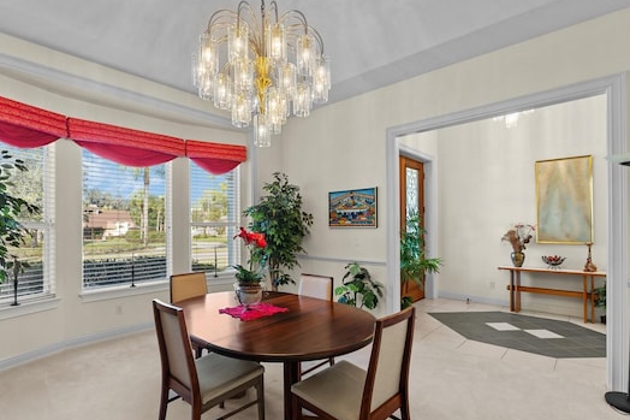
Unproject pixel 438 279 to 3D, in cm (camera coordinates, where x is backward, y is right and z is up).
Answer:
(-618, 221, -127)

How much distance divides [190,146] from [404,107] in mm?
2726

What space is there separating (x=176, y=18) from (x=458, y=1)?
2.53 m

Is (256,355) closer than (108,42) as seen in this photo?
Yes

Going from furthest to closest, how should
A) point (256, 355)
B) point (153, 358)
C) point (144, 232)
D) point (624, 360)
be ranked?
point (144, 232) → point (153, 358) → point (624, 360) → point (256, 355)

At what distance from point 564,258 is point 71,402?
6.11m

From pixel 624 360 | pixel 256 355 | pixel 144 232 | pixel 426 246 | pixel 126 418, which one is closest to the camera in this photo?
pixel 256 355

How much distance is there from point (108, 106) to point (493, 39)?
4055mm

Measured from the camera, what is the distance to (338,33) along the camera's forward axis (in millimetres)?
3499

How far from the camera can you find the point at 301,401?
5.73 ft

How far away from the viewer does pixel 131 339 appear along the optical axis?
3681 mm

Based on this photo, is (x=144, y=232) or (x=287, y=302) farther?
(x=144, y=232)

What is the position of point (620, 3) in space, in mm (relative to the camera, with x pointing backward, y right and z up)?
(-2756, 2321, 1570)

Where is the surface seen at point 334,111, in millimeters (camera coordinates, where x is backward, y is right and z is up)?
(-4657, 255, 1334)

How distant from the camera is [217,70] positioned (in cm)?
246

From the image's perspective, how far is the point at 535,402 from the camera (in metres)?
2.52

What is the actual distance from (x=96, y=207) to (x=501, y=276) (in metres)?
5.94

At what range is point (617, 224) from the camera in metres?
2.74

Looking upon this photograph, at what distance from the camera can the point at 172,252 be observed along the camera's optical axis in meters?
4.30

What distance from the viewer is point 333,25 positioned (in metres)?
3.41

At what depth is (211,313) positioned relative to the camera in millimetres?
2290

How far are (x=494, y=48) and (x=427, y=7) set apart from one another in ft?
2.75

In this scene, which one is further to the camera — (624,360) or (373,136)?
(373,136)
